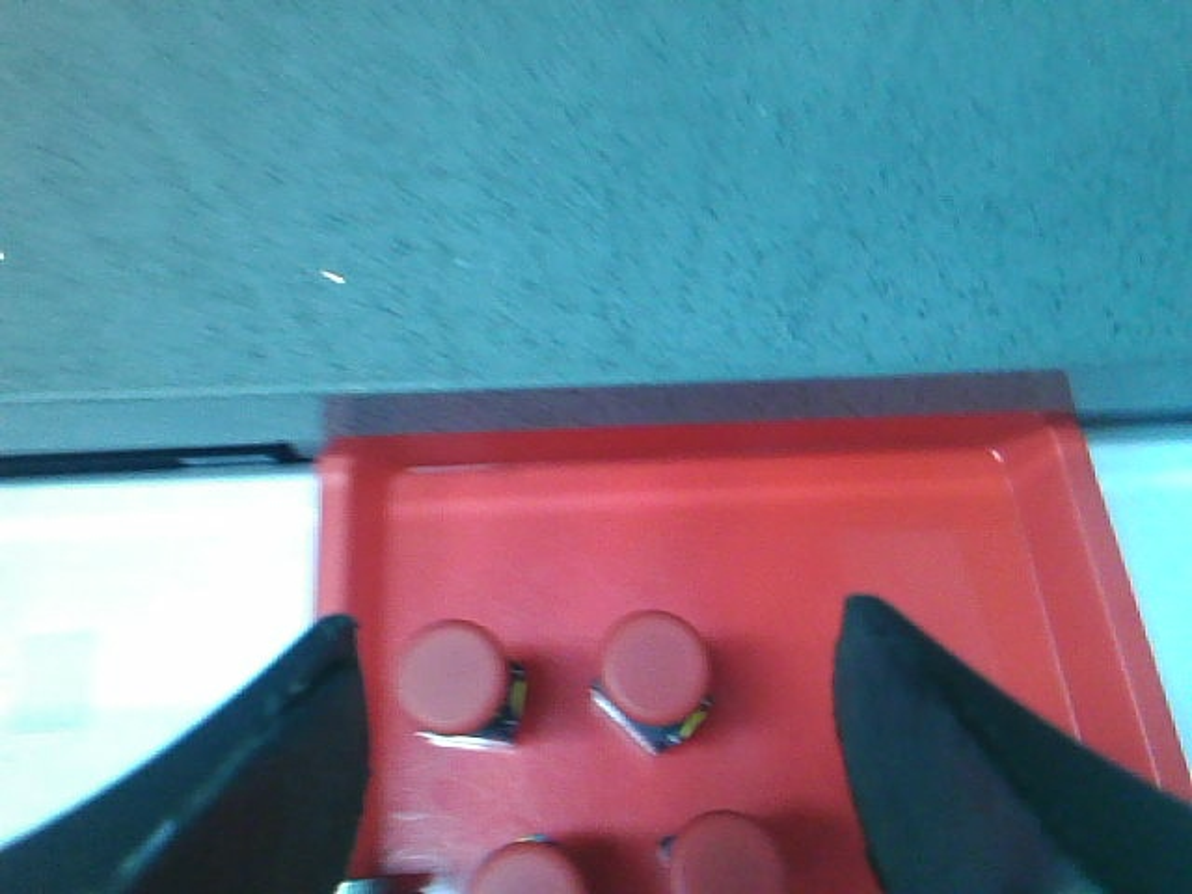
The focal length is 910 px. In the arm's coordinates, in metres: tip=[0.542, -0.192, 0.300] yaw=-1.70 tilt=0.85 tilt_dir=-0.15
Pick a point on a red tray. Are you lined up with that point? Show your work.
Red tray: pixel (541, 535)
Going straight down, the gripper lands at: (593, 839)
Error right in the picture ≈ -0.022 m
Error up in the picture ≈ 0.121 m
Picture right, in the arm's axes = (cos(yaw), sin(yaw)) = (cos(-1.70), sin(-1.70)) = (-0.129, -0.992)
Picture up, in the arm's axes = (-sin(yaw), cos(yaw)) = (0.992, -0.129)
Move = error right × picture right + error up × picture up = -0.022 × (-0.129, -0.992) + 0.121 × (0.992, -0.129) = (0.123, 0.006) m
New position = tip + move = (0.542, -0.192) + (0.123, 0.006) = (0.665, -0.186) m
Length of the move = √(0.123² + 0.006²) = 0.123 m
Lined up (within 0.02 m)? 0.123 ≥ 0.02, so no
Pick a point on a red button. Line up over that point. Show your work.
Red button: pixel (453, 669)
Going straight down, the gripper lands at: (593, 839)
Error right in the picture ≈ -0.046 m
Error up in the picture ≈ 0.046 m
Picture right, in the arm's axes = (cos(yaw), sin(yaw)) = (cos(-1.70), sin(-1.70)) = (-0.129, -0.992)
Picture up, in the arm's axes = (-sin(yaw), cos(yaw)) = (0.992, -0.129)
Move = error right × picture right + error up × picture up = -0.046 × (-0.129, -0.992) + 0.046 × (0.992, -0.129) = (0.052, 0.040) m
New position = tip + move = (0.542, -0.192) + (0.052, 0.040) = (0.594, -0.152) m
Length of the move = √(0.052² + 0.040²) = 0.066 m
Lined up to begin with (within 0.02 m)? 0.066 ≥ 0.02, so no
